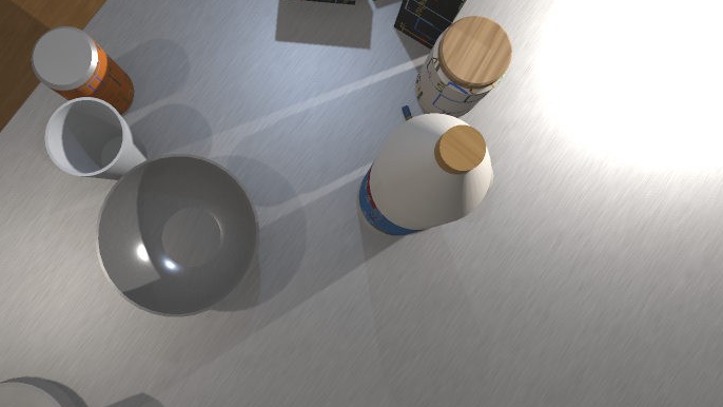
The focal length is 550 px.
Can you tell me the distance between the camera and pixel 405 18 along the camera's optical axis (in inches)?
25.84

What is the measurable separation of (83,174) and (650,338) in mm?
663

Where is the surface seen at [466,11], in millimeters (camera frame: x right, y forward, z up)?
(129, 703, 239)

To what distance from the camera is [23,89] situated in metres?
1.307

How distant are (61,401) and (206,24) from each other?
46.9 centimetres

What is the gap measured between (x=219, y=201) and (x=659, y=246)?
52.9cm

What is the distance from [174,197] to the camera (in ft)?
2.089

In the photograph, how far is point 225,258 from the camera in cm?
63.7

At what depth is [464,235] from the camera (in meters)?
0.673

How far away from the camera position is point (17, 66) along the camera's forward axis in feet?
4.302

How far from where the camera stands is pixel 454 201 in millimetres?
411

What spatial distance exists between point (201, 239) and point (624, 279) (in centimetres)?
50.6

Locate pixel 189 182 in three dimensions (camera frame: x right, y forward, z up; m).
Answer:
(-0.200, 0.629, 0.024)

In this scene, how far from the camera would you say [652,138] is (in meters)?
0.706

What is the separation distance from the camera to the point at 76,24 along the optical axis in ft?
4.381

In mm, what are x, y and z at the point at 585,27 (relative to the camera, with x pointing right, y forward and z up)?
(277, 714, 218)
